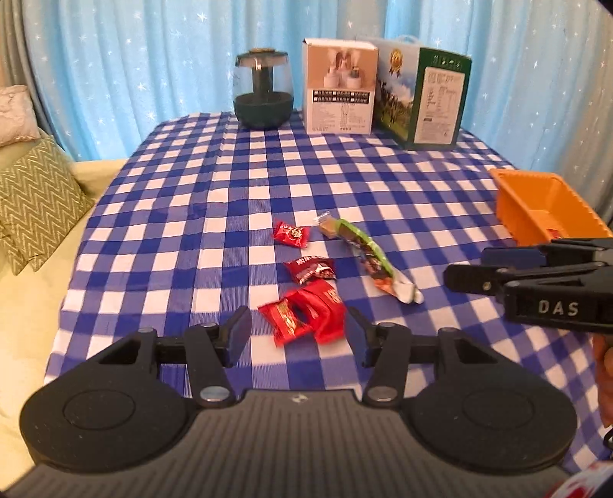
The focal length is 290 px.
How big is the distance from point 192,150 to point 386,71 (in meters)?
0.408

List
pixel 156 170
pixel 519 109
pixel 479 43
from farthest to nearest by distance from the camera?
pixel 519 109 → pixel 479 43 → pixel 156 170

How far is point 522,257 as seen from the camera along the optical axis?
16.1cm

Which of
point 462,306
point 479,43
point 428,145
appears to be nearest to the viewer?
point 462,306

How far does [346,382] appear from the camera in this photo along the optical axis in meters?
0.207

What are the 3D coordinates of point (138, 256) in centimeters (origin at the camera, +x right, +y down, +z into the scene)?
(-18.6, 1.6, 29.7)

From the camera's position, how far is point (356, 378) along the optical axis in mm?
210

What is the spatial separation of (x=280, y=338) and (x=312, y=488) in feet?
0.641

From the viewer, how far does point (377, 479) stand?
1.40 inches

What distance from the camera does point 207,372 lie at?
6.9cm

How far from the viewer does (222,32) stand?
63.6 cm

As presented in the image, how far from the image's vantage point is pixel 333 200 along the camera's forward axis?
37.3 centimetres

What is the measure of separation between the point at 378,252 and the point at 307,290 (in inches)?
3.18

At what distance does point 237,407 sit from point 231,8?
0.882 m

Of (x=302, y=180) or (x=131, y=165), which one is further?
(x=131, y=165)

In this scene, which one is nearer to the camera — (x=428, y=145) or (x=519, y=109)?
(x=428, y=145)

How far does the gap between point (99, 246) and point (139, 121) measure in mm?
780

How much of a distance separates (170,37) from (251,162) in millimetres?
629

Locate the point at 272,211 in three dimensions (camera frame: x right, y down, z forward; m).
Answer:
(-0.034, -0.039, 0.356)

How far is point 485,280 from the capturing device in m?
0.149

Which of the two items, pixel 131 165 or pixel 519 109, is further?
pixel 519 109

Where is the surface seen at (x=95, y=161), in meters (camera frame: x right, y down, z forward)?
(-0.807, -0.324, 0.893)

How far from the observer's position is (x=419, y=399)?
55 millimetres
